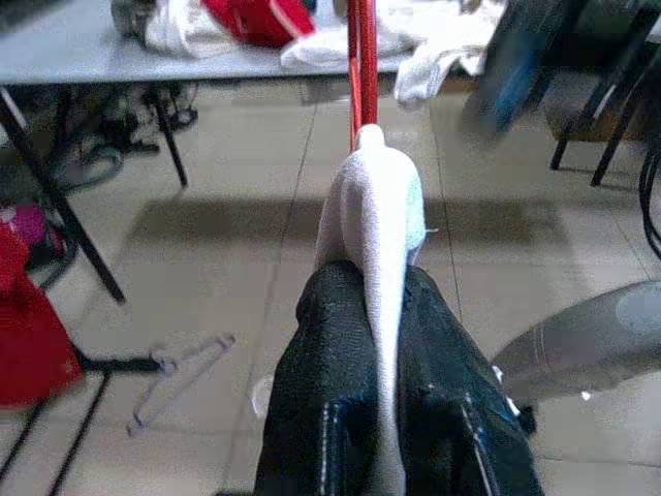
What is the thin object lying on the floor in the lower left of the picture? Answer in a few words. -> A clothes hanger
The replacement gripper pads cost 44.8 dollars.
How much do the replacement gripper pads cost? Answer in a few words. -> 44.8 dollars
Depth check: is the point at (264, 17) in front of the point at (188, 353) from the camera's point of view? Write 1 for yes and 0 for no. -> 1
Quick one: depth of the point at (213, 76)? -> 72.2 centimetres
Pick the farther one: the white cloth at (377, 206) or the point at (89, 249). -> the point at (89, 249)
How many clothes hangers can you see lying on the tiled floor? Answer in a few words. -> Just one
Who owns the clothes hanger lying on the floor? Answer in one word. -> Unknown
closest to cam between the point at (179, 386) and the point at (476, 16)? -> the point at (476, 16)
